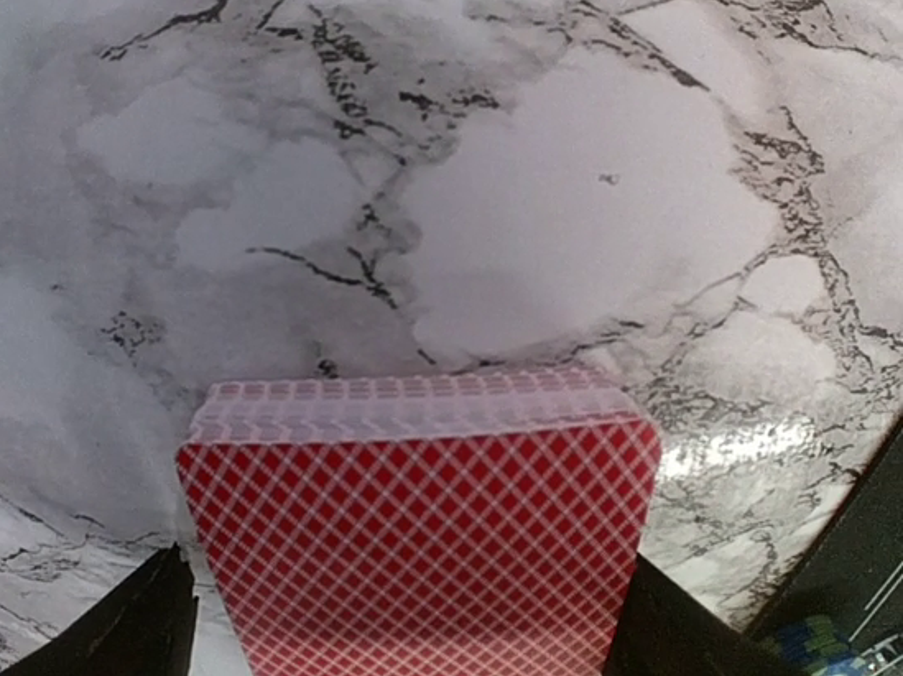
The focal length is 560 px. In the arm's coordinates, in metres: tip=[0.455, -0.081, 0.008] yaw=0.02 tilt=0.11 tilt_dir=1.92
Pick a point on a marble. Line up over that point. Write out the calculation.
Marble: at (342, 135)
Spot straight below the gripper: (392, 582)
Offset right in the picture ≈ -0.004 m
Offset up in the picture ≈ 0.077 m
Picture right, in the arm's axes = (cos(yaw), sin(yaw)) = (cos(0.02), sin(0.02)) = (1.000, 0.020)
Picture up, in the arm's axes = (-sin(yaw), cos(yaw)) = (-0.020, 1.000)
Move = offset right × picture right + offset up × picture up = -0.004 × (1.000, 0.020) + 0.077 × (-0.020, 1.000) = (-0.006, 0.077) m
Goal = tip + move = (0.455, -0.081) + (-0.006, 0.077) = (0.449, -0.004) m
Distance to move = √((-0.006)² + 0.077²) = 0.077 m
Lined up before moving (within 0.02 m)? 0.077 ≥ 0.02, so no
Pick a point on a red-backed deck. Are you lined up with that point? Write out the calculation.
Red-backed deck: at (418, 538)
Spot straight below the gripper: (392, 582)
Offset right in the picture ≈ 0.005 m
Offset up in the picture ≈ 0.027 m
Picture right, in the arm's axes = (cos(yaw), sin(yaw)) = (cos(0.02), sin(0.02)) = (1.000, 0.020)
Picture up, in the arm's axes = (-sin(yaw), cos(yaw)) = (-0.020, 1.000)
Move = offset right × picture right + offset up × picture up = 0.005 × (1.000, 0.020) + 0.027 × (-0.020, 1.000) = (0.004, 0.027) m
Goal = tip + move = (0.455, -0.081) + (0.004, 0.027) = (0.459, -0.054) m
Distance to move = √(0.004² + 0.027²) = 0.027 m
Lined up (within 0.02 m)? 0.027 ≥ 0.02, so no
